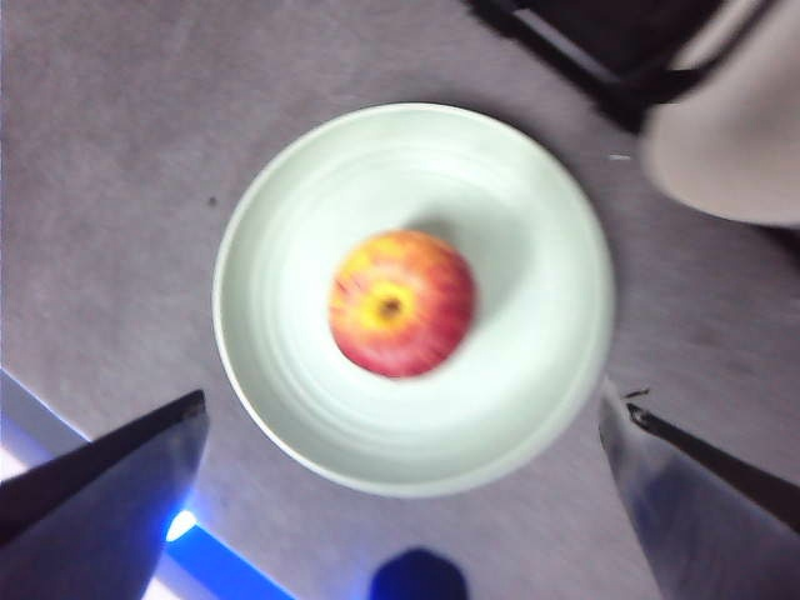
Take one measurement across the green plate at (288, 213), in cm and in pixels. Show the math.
Real size ≈ 20.1 cm
Opposite edges: (413, 104), (413, 496)
Size in pixels = 496 − 104 = 392 px
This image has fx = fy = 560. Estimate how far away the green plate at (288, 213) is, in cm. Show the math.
Distance = focal length × real size ÷ size in pixels = 560 × 20.1 ÷ 392 = 28.7 cm
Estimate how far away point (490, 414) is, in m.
0.306
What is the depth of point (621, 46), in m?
0.288
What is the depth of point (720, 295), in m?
0.302
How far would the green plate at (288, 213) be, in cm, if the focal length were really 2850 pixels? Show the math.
Distance = focal length × real size ÷ size in pixels = 2850 × 20.1 ÷ 392 = 146.1 cm
